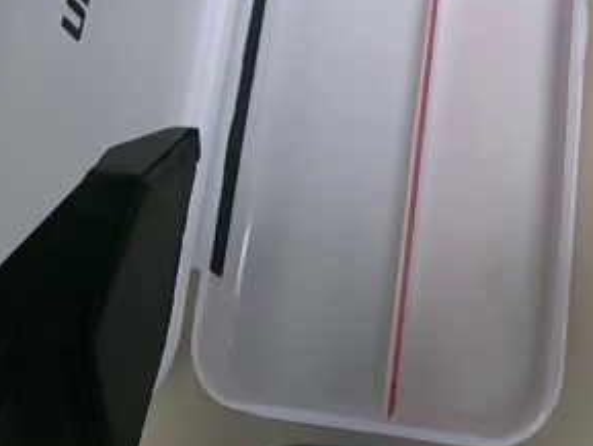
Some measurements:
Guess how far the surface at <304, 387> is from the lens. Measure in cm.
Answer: 19.9 centimeters
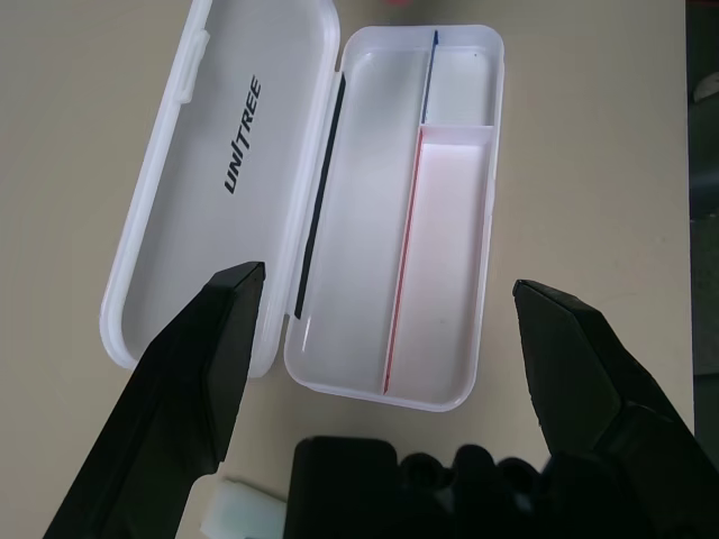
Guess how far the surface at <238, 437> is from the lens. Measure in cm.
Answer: 20.9 centimeters
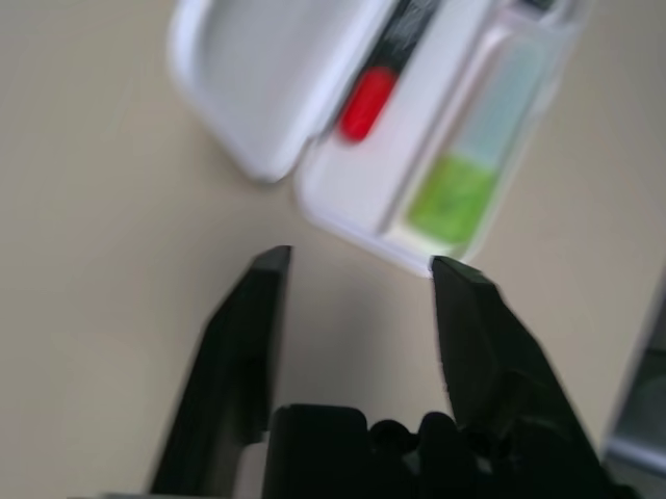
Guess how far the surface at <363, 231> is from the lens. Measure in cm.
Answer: 19.0 centimeters
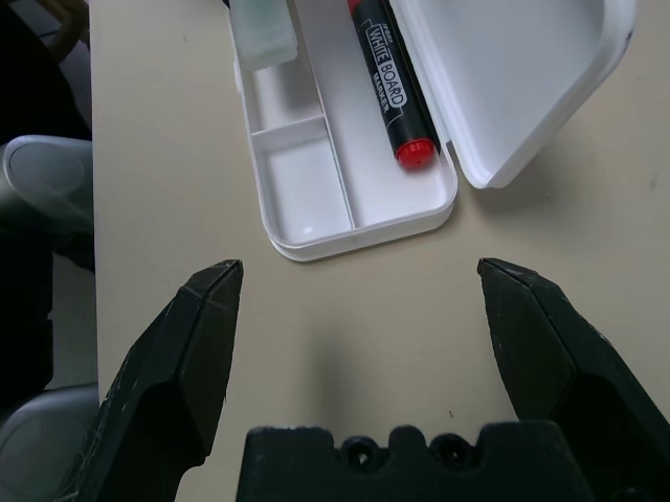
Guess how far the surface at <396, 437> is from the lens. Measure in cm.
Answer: 6.2 centimeters
